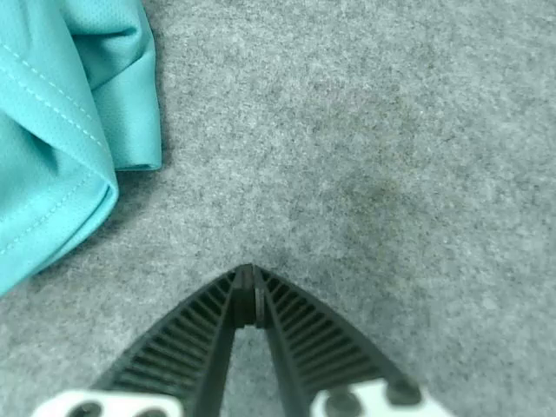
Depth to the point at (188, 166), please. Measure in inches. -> 6.4
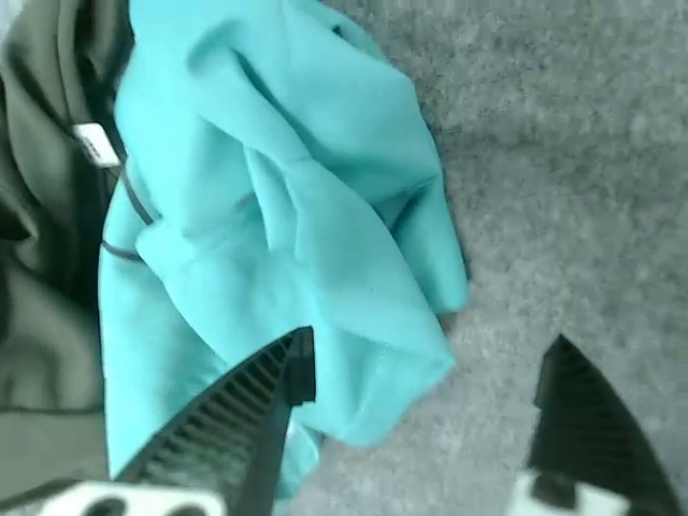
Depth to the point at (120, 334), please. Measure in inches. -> 6.5
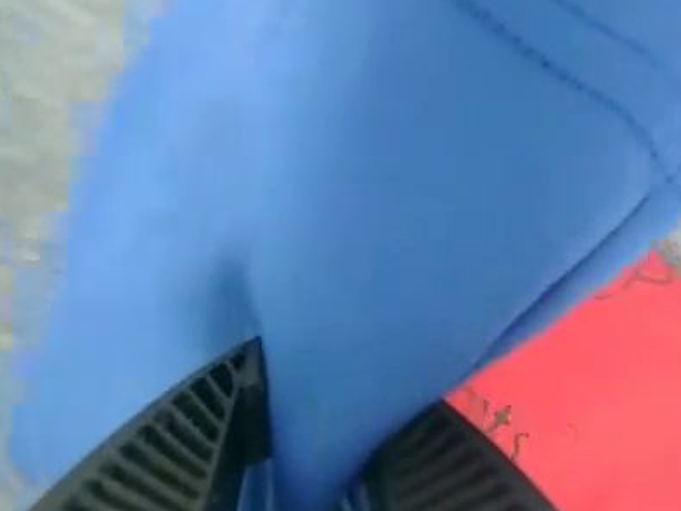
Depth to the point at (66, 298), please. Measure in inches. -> 10.2
